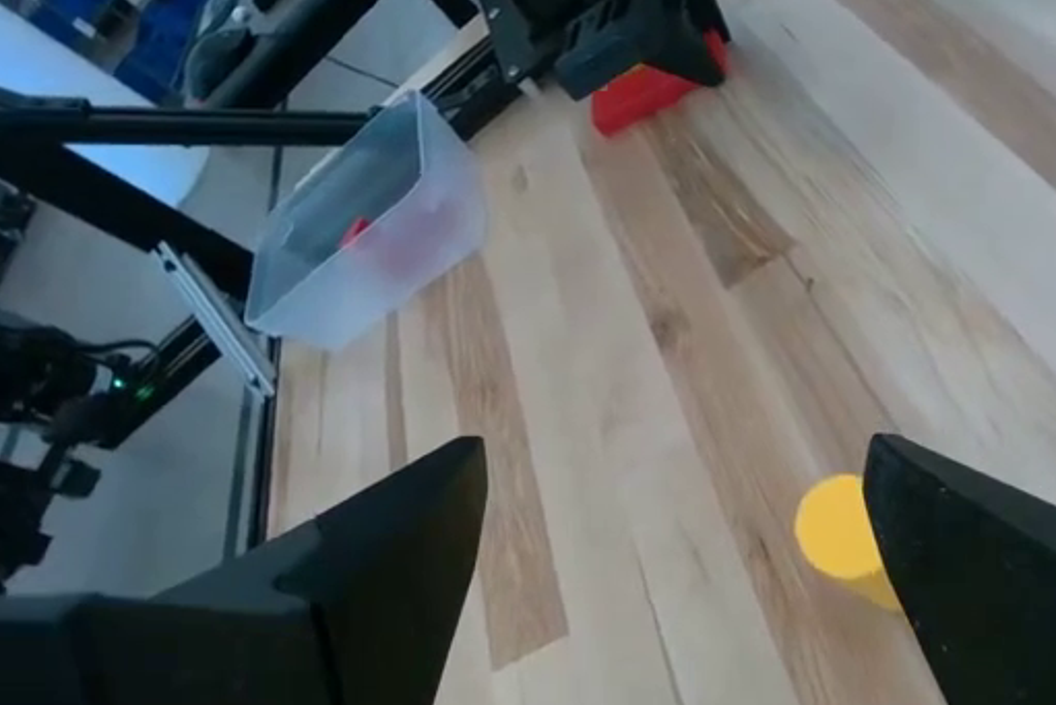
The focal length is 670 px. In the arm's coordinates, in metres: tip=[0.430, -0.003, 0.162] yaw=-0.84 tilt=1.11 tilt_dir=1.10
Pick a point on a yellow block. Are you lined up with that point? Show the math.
Yellow block: at (835, 532)
Where the gripper would land if it went straight down: (941, 648)
Gap right in the picture ≈ -0.008 m
Gap up in the picture ≈ 0.022 m
Picture right, in the arm's axes = (cos(yaw), sin(yaw)) = (cos(-0.84), sin(-0.84)) = (0.667, -0.745)
Picture up, in the arm's axes = (-sin(yaw), cos(yaw)) = (0.745, 0.667)
Move = gap right × picture right + gap up × picture up = -0.008 × (0.667, -0.745) + 0.022 × (0.745, 0.667) = (0.011, 0.021) m
Goal = tip + move = (0.430, -0.003) + (0.011, 0.021) = (0.441, 0.018) m
Distance to move = √(0.011² + 0.021²) = 0.024 m
Lined up (within 0.02 m)? 0.024 ≥ 0.02, so no
